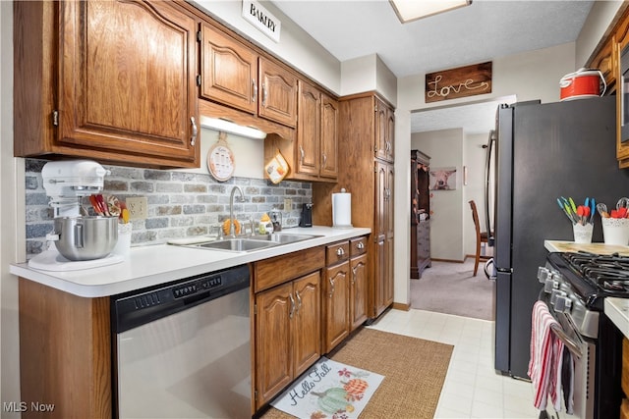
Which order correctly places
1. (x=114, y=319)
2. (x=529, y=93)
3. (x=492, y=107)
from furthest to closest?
(x=492, y=107)
(x=529, y=93)
(x=114, y=319)

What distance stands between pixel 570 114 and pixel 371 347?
211 centimetres

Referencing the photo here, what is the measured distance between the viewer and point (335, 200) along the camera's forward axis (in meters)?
2.92

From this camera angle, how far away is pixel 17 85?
4.01 ft

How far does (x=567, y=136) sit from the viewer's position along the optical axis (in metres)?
1.93

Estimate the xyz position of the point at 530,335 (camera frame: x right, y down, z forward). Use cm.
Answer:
(139, 81, 203)

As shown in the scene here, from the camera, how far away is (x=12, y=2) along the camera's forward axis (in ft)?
4.11

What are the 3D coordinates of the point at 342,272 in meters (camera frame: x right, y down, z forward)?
(0.22, 0.50, 2.49)

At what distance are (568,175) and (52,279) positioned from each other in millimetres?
2621

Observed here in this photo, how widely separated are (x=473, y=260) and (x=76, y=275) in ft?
21.6

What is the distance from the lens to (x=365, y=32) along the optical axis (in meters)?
2.54

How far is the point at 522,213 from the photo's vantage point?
6.70ft

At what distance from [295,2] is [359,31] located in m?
0.62

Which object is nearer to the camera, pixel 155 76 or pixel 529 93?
pixel 155 76

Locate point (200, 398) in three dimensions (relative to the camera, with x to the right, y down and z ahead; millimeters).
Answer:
(-469, 776, 1287)

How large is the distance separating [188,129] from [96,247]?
2.42 ft

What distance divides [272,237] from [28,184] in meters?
1.47

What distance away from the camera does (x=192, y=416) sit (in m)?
1.25

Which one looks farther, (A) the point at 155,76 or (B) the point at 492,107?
(B) the point at 492,107

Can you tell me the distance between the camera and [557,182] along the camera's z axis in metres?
1.95

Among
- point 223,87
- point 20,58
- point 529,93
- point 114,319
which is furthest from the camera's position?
point 529,93

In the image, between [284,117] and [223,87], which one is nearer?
[223,87]

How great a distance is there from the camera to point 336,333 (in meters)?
2.40
